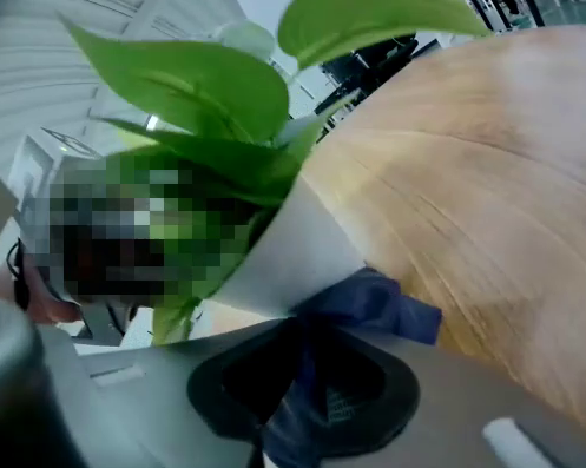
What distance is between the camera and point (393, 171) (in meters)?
0.197

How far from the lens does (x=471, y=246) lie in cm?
8.3

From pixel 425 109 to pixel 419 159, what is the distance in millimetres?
151

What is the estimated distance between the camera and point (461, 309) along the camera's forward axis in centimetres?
7.2

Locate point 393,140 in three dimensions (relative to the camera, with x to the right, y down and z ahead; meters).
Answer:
(0.159, -0.151, 0.239)

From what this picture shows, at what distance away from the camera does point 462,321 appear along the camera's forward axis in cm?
6.9

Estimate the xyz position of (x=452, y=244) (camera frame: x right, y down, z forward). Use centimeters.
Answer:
(11.0, 0.8, 9.6)

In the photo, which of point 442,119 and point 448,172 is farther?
point 442,119

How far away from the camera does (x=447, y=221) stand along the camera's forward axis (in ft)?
0.352

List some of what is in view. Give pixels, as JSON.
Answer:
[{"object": "dark blue cloth", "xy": [375, 304]}]

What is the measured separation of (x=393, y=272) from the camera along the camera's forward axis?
127mm

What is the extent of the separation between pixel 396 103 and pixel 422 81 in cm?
9.5

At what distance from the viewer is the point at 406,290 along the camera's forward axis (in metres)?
0.110

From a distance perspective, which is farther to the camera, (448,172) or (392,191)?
(392,191)

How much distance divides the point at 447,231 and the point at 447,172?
69 millimetres

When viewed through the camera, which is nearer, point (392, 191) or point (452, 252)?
point (452, 252)

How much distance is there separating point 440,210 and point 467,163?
5.9cm

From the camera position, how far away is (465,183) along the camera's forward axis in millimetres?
106
